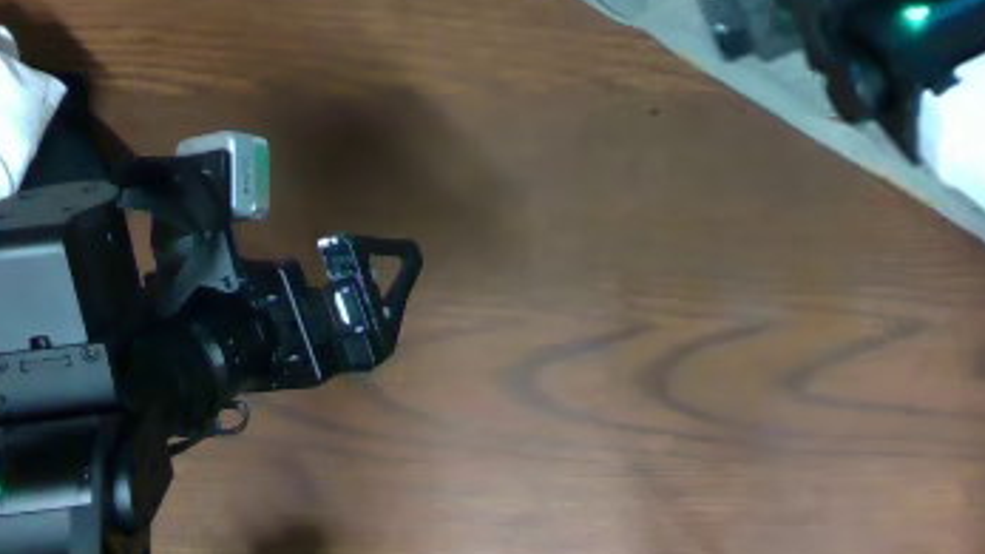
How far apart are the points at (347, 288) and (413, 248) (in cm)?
7.4
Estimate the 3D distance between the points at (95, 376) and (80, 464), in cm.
5.2
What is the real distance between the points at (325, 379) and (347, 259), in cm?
5.9
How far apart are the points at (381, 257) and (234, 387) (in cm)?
9.7
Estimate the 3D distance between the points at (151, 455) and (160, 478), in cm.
1.3
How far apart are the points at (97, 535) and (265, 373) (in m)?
0.168
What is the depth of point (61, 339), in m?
0.525
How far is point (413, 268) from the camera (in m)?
0.690
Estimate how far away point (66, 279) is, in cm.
51.8
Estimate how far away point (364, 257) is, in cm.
63.8
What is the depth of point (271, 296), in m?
0.623
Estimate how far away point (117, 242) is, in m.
0.550
